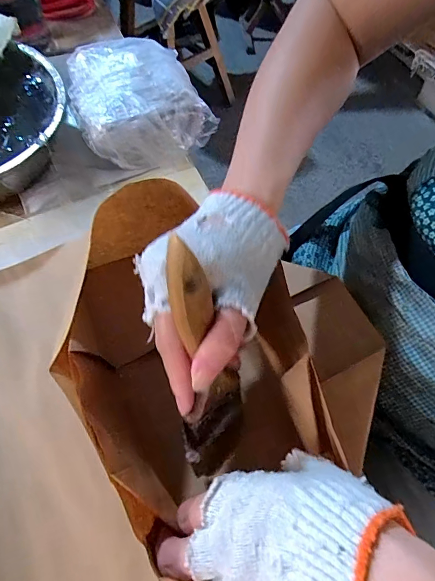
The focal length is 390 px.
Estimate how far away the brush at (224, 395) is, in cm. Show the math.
Edge pixels: (178, 237), (206, 478)
Physical size parallel to the image plane ≈ 14.6 cm
Size in pixels = √((206 − 178)² + (478 − 237)²) = 243 px
Depth = focal length × physical size / size in pixels = 390 × 14.6 / 243 = 23.4 cm
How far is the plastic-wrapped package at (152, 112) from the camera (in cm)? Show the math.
Edge pixels: (75, 118), (218, 118)
Physical size parallel to the image plane ≈ 16.1 cm
Size in pixels = 218 − 75 = 143 px
Depth = focal length × physical size / size in pixels = 390 × 16.1 / 143 = 43.9 cm
